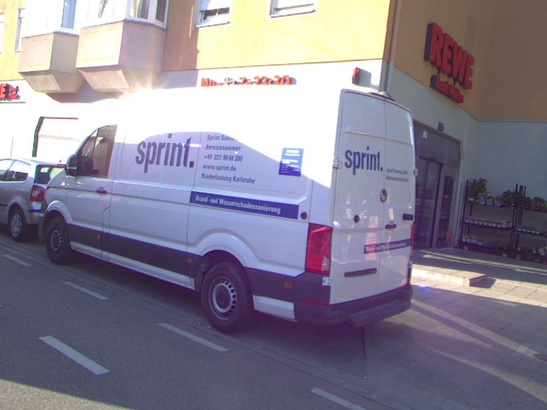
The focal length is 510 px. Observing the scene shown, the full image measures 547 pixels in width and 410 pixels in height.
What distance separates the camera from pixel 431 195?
585 inches

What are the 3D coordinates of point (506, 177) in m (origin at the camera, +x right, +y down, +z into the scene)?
(6.58, -0.75, 14.34)

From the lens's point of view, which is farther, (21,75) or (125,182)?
(21,75)

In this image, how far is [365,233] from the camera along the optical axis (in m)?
4.91

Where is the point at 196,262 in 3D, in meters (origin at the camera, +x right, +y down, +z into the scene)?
(-0.84, 0.60, 5.51)

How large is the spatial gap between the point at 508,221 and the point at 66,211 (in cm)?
1182

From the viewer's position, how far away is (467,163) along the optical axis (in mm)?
14289

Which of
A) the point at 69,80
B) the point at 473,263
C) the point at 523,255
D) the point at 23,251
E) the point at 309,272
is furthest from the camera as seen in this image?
the point at 69,80

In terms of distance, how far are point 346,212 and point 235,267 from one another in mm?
1319

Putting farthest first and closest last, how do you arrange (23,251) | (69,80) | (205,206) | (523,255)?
(69,80)
(523,255)
(23,251)
(205,206)

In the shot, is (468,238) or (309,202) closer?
(309,202)

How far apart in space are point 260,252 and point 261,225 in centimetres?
26

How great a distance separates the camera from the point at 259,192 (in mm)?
5056

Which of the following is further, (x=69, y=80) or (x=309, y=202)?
(x=69, y=80)

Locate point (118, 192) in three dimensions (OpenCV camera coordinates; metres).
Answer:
(-2.01, -0.16, 6.52)

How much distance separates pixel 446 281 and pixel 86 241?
5929mm

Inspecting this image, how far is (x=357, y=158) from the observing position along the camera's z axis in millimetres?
4756

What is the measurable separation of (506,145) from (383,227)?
428 inches

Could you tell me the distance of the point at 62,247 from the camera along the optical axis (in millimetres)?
7519

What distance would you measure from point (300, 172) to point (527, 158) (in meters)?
11.5

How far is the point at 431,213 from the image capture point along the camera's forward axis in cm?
1330

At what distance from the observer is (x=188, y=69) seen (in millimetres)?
13056

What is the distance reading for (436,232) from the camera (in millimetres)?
13281
